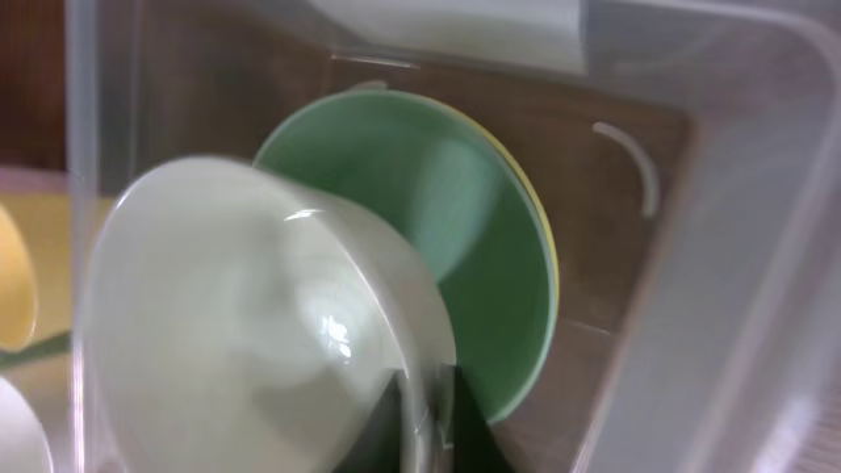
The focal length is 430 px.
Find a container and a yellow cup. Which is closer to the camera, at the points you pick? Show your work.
Container: at (711, 394), depth ≈ 15.6 cm
Yellow cup: at (36, 302), depth ≈ 19.1 cm
Depths: 15.6 < 19.1
Closer to the camera: container
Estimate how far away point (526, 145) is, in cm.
17.1
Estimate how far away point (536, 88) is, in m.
0.167
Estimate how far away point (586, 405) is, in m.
0.176
